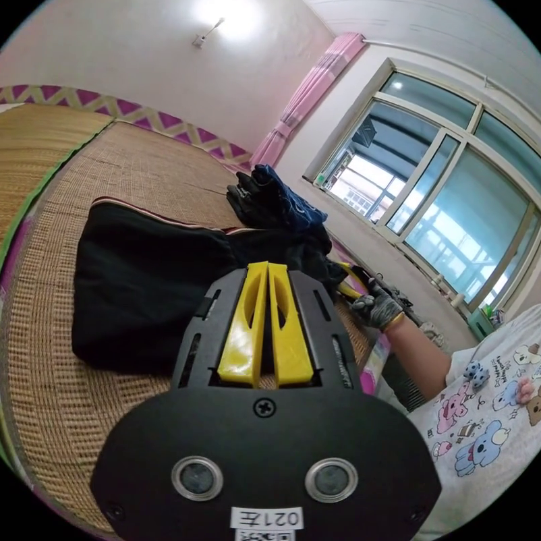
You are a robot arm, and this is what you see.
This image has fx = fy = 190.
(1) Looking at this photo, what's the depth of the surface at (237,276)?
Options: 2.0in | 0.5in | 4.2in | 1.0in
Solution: 4.2in
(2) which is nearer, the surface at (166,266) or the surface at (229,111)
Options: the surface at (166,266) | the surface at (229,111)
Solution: the surface at (166,266)
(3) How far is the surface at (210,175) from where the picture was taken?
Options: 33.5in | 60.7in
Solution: 33.5in
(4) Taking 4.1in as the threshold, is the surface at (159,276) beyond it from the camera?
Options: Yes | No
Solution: Yes
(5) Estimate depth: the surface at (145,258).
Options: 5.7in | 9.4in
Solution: 9.4in
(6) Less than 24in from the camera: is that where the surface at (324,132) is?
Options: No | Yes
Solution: No
